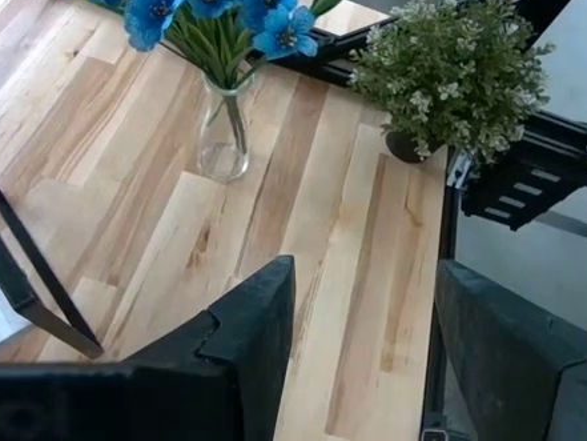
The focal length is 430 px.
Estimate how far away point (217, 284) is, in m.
0.44
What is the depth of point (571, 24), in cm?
238.5
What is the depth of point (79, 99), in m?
0.50
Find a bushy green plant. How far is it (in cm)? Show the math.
Pixel: (449, 72)
Edges: (387, 129), (524, 19)
Size in pixels = √((524 - 387)² + (129 - 19)²) = 176 px
True size ≈ 16.7 cm
Distance from the camera = focal length × true size / size in pixels = 430 × 16.7 / 176 = 40.8 cm
